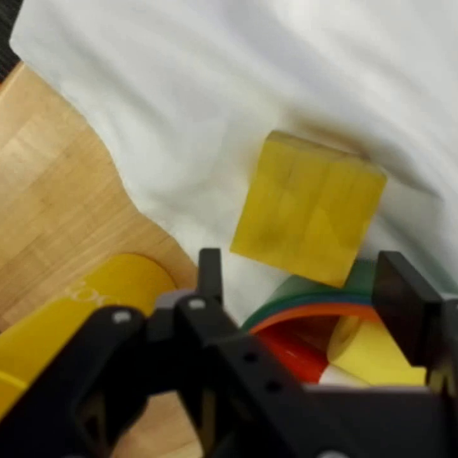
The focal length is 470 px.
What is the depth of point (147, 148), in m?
0.250
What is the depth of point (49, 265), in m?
0.310
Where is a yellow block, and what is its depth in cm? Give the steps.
Pixel: (315, 191)
Endpoints: (249, 190), (367, 228)
Size in the image = √((367 − 249)² + (228 − 190)²) = 124 px
True size ≈ 4.9 cm
Distance = focal length × true size ÷ size in the image = 470 × 4.9 ÷ 124 = 18.6 cm
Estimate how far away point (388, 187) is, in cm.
22.2
